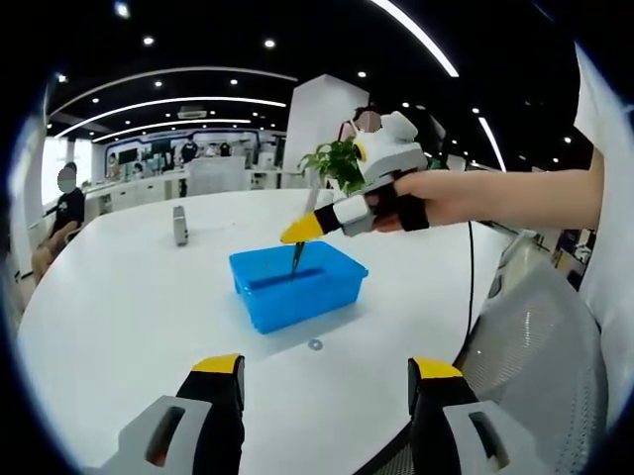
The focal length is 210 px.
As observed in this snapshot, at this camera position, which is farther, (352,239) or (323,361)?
(352,239)

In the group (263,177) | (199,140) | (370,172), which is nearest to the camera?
(370,172)

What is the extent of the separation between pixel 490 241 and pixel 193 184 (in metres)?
2.018

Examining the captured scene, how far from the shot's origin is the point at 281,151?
408.7 cm

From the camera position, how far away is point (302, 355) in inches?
8.20

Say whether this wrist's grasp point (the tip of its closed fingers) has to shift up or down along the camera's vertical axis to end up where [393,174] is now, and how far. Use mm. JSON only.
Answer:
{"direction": "up", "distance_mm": 144}

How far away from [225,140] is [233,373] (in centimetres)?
528.4

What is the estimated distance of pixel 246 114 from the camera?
374.0 centimetres

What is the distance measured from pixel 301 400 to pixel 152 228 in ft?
2.063

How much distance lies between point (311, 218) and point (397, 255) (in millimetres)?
344

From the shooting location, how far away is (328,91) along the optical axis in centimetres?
233.3

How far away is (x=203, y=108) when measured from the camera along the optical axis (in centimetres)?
322.4

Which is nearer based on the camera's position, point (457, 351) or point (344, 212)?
point (344, 212)

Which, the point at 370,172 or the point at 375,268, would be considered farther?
the point at 375,268

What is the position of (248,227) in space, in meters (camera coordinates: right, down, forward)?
(-0.219, -0.084, 0.540)

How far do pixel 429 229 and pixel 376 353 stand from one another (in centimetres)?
72.7

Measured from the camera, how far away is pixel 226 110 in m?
3.507

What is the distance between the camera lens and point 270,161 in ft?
10.110

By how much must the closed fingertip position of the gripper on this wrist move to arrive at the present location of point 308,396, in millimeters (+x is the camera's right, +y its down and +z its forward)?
(-22, 71, 49)

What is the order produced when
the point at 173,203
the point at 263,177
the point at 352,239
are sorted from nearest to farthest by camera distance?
the point at 352,239, the point at 173,203, the point at 263,177

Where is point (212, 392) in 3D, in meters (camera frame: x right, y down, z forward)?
(-0.050, 0.058, 0.066)

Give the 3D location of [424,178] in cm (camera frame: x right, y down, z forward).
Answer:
(9.9, -8.2, 18.8)

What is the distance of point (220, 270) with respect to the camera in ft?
1.096

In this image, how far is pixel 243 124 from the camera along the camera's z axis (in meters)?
3.862

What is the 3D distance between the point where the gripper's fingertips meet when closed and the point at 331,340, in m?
0.126

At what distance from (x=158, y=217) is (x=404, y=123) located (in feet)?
2.552

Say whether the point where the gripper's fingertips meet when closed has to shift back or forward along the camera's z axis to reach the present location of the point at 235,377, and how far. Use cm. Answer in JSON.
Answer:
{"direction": "back", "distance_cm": 3.5}
